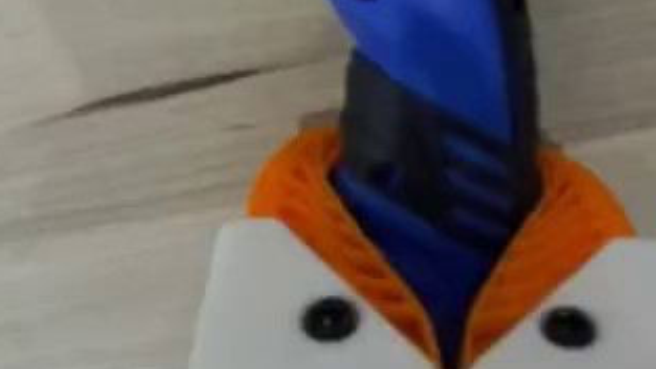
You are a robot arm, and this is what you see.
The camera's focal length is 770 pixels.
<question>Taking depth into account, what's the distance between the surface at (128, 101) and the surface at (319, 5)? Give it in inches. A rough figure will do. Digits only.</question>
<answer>2</answer>
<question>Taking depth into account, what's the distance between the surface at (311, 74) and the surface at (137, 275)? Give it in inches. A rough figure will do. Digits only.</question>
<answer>3</answer>
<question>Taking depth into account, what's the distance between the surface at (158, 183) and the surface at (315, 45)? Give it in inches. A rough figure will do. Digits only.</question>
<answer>2</answer>
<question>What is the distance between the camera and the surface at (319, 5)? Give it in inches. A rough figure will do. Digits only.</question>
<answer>8</answer>
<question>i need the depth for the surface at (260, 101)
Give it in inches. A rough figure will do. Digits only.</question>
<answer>8</answer>
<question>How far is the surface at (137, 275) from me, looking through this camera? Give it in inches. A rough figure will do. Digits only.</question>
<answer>9</answer>
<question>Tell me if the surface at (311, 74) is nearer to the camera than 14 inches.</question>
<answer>Yes.</answer>
